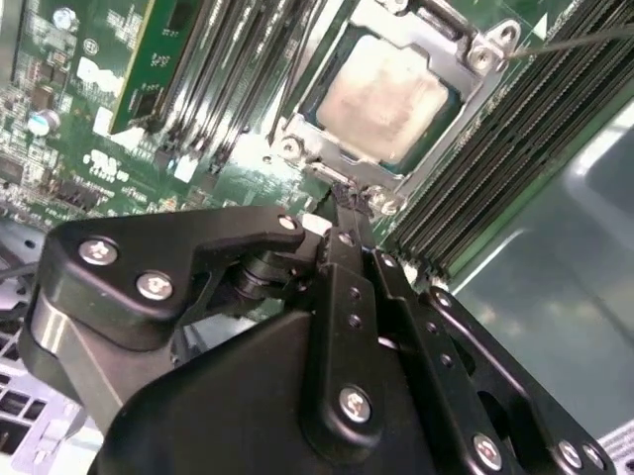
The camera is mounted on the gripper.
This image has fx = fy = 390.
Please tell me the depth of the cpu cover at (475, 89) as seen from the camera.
approx. 158 millimetres
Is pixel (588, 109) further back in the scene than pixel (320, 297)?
yes
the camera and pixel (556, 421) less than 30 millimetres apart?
no
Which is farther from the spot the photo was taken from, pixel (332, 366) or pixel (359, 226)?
pixel (359, 226)
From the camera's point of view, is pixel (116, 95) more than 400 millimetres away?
no
